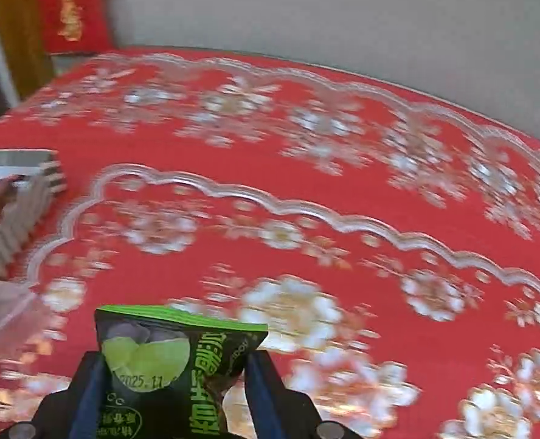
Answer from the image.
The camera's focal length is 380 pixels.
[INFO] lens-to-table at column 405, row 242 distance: 27.8 cm
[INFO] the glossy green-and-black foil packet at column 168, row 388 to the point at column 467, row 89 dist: 55.5 cm
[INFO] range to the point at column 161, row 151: 33.1 cm
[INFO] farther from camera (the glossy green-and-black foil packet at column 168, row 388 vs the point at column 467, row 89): the point at column 467, row 89
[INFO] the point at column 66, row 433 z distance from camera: 6.6 cm
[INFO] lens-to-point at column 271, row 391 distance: 9.5 cm
